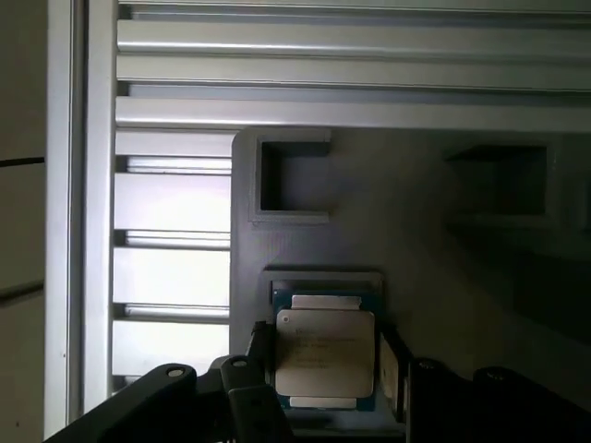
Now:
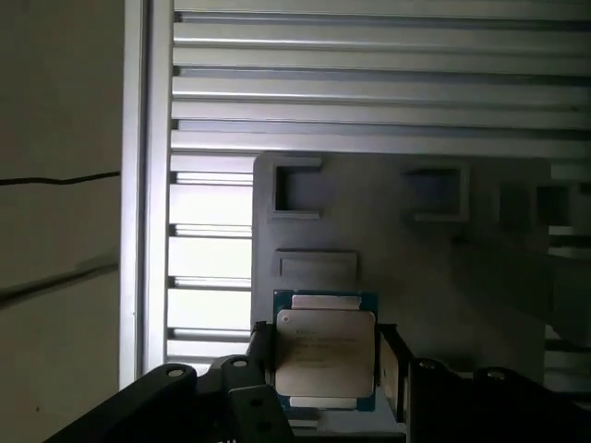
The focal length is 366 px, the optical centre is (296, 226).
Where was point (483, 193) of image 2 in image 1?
[562, 186]
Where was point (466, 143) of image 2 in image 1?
[537, 115]
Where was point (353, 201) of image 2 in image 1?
[375, 198]
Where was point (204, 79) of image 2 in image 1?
[164, 25]
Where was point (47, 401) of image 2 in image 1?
[29, 414]
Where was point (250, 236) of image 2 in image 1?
[228, 247]
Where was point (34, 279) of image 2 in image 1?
[15, 283]
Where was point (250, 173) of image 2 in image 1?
[229, 157]
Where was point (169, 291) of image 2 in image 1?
[115, 323]
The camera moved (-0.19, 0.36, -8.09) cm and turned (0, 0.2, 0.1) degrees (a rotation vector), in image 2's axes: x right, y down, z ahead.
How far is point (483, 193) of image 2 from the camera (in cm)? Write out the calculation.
Same point in image 1: (562, 186)
Lens distortion: small
With the camera's turn undone = (562, 186) rotated by (0, -0.2, -0.1) degrees = (560, 186)
Parallax in x = 560 - 483 = 77 px
Pixels from centre = 560 - 296 = 264 px
Depth = (focal length × move right - pixels from centre × move ahead) / parallax = (366 × (-0.19) - 264 × (-8.09)) / 77 = (-69.54 - (-2135.76)) / 77 = 2066.22 / 77 = 26.8 cm
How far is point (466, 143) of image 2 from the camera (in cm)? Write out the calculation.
Same point in image 1: (537, 115)
Lens distortion: small
With the camera's turn undone = (537, 115) rotated by (0, -0.2, -0.1) degrees = (535, 115)
Parallax in x = 535 - 466 = 69 px
Pixels from centre = 535 - 296 = 239 px
Depth = (focal length × move right - pixels from centre × move ahead) / parallax = (366 × (-0.19) - 239 × (-8.09)) / 69 = (-69.54 - (-1933.51)) / 69 = 1863.97 / 69 = 27.0 cm
